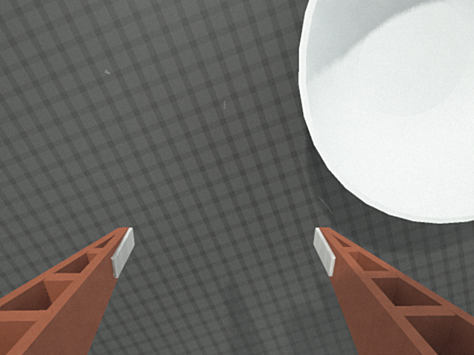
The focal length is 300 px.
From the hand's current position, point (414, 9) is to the right.
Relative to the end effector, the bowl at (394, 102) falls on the right.
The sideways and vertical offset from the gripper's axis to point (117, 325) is 9.0cm to the left and 14.4cm down.
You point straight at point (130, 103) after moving 5.9cm to the left and 3.2cm up.
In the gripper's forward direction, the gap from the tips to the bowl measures 9.9cm.
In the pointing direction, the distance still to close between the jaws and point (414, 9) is 10.1cm.
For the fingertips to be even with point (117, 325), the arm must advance 9.8cm.
